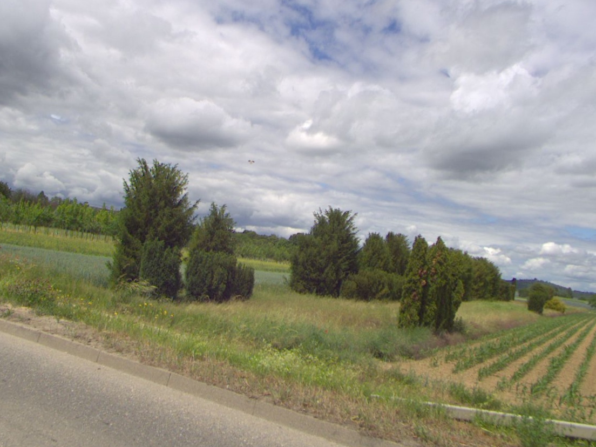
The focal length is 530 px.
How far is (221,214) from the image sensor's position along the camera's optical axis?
2414cm

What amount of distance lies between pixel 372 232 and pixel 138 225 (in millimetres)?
24562

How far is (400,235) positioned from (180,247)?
28290 mm

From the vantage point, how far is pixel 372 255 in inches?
1604

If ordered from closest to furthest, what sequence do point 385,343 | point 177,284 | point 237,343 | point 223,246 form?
1. point 237,343
2. point 385,343
3. point 177,284
4. point 223,246

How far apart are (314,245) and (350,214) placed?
439 cm

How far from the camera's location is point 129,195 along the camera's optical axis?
68.4 feet

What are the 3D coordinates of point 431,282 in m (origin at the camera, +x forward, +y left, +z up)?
(22.72, -5.48, -2.37)

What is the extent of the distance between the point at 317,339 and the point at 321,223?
20.0 m

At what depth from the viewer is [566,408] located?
13152mm

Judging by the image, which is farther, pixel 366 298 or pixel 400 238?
pixel 400 238

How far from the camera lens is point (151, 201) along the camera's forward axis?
20269 millimetres

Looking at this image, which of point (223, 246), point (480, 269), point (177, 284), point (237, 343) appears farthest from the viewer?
point (480, 269)

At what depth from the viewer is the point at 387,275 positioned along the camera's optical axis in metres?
38.4

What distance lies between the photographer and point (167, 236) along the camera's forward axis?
20.3 meters

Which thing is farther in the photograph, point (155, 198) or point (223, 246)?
point (223, 246)

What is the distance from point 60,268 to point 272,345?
11813 millimetres

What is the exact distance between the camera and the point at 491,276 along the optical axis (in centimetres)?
7332

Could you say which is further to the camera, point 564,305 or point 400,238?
point 564,305

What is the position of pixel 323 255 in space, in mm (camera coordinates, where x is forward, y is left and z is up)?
(32595, -1506, -1855)

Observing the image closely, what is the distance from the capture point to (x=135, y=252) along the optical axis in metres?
19.9

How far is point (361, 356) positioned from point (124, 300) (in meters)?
7.51

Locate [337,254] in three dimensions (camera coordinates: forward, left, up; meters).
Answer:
(33.92, -2.45, -1.84)
